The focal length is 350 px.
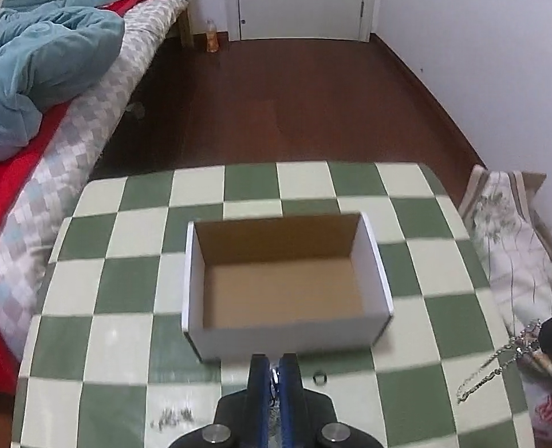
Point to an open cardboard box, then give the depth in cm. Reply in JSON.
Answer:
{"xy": [288, 278], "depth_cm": 39.4}

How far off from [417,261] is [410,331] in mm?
98

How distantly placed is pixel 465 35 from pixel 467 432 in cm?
145.8

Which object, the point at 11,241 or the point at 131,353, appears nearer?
the point at 131,353

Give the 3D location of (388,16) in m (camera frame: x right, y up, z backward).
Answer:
(0.706, 1.348, -1.879)

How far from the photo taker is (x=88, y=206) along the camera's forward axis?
0.477 meters

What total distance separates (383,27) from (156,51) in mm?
1580

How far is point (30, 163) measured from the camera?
0.505 meters

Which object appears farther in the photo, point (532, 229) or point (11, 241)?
point (532, 229)

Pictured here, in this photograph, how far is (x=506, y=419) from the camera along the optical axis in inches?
10.82

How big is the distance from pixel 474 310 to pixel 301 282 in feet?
0.706

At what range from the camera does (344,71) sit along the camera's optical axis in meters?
1.845

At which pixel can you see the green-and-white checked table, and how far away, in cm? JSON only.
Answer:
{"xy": [130, 340], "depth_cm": 34.0}

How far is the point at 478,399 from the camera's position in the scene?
11.55 inches

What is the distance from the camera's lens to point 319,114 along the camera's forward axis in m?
1.504

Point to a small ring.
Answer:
(318,377)

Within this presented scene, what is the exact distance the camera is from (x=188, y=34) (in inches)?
80.12

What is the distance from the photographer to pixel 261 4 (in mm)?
1982

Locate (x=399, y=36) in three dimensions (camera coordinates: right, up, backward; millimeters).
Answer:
(721, 1136, -1783)

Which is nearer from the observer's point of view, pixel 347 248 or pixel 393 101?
pixel 347 248
